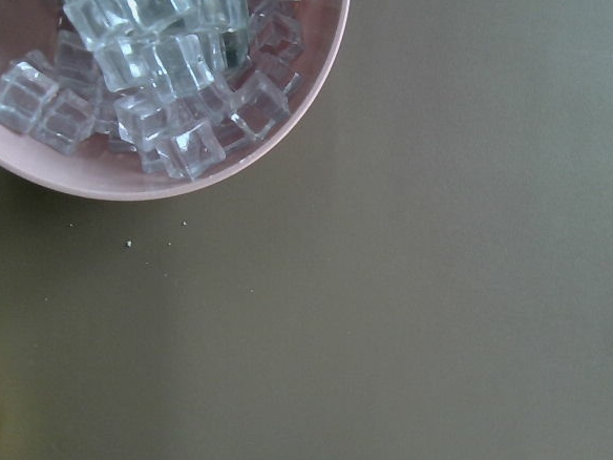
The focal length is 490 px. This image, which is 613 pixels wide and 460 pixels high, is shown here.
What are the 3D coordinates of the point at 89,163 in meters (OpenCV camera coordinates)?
(-0.114, -0.035, 0.255)

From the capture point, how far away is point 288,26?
264 mm

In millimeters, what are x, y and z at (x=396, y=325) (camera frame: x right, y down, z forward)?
(61, 65, 331)

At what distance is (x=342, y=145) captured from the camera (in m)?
0.32

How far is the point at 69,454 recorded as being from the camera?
0.33 m

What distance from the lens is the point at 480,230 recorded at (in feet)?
1.07

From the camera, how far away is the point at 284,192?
31.6 cm

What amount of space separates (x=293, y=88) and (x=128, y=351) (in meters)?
0.20

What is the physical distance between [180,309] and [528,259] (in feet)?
0.78

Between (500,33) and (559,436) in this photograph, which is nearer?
(500,33)

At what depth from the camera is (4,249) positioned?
12.14 inches

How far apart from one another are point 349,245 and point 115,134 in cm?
15.7

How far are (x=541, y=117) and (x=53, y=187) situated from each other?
294mm

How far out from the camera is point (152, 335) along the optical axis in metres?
0.32

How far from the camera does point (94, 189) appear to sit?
0.22 m

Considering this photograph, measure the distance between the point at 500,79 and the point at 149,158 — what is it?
22.7cm

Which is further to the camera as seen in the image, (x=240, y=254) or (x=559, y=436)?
(x=559, y=436)

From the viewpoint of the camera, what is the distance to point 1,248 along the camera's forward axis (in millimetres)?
308

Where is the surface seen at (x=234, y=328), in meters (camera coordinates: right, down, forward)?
(-0.048, 0.065, 0.324)

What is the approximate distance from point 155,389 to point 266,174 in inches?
6.32

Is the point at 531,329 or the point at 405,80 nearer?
the point at 405,80
